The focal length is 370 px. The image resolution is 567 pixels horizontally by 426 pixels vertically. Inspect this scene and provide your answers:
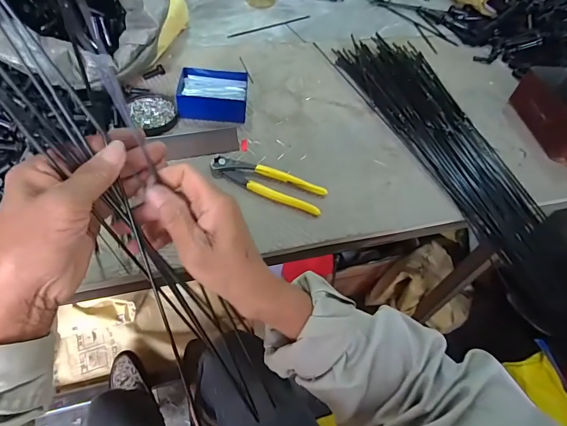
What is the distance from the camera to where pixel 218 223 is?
0.850 ft

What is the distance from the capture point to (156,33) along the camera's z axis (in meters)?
0.550

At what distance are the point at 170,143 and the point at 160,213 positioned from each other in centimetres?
31.7

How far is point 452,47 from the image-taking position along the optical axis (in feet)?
2.843

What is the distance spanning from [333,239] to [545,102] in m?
0.498

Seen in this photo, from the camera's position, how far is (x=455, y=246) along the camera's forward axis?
1326mm

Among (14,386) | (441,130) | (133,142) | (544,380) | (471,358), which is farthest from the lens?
(544,380)

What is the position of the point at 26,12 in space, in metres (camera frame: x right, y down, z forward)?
(-0.425, -0.330, 0.569)

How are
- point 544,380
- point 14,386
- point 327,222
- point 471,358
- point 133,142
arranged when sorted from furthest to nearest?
point 544,380 → point 327,222 → point 471,358 → point 133,142 → point 14,386

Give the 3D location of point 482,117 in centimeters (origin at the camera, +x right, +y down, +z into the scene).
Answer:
(36.9, -17.8, 68.8)

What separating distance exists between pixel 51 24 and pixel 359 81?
1.846 feet

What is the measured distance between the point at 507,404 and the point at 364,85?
556 mm

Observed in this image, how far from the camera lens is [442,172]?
22.87 inches

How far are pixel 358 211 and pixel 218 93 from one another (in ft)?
0.967

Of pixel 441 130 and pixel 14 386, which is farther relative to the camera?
pixel 441 130

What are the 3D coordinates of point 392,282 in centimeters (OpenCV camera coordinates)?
(32.4, 20.5, 113.9)

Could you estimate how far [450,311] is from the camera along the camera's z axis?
111.2 cm

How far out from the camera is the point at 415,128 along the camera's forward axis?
632mm

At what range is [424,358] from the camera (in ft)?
1.059

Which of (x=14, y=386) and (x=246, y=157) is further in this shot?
(x=246, y=157)

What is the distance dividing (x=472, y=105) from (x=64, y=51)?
2.283ft

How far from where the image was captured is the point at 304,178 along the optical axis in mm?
553

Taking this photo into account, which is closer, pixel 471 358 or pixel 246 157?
pixel 471 358
